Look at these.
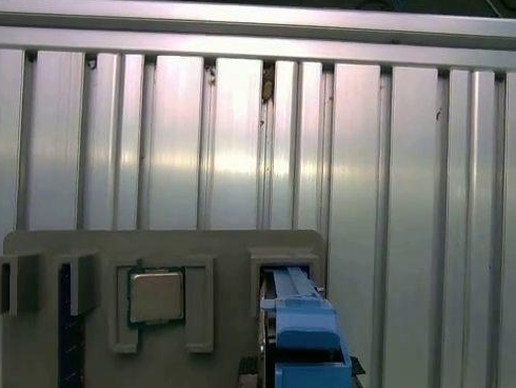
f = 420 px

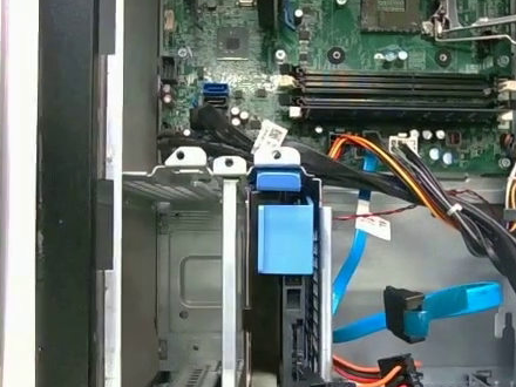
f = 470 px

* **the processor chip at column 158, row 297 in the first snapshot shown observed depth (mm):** 259
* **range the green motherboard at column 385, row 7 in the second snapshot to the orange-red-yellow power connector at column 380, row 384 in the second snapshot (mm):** 258
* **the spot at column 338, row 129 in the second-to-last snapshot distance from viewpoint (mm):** 284
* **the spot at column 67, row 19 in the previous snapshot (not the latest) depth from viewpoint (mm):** 289
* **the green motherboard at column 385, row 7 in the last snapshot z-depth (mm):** 326
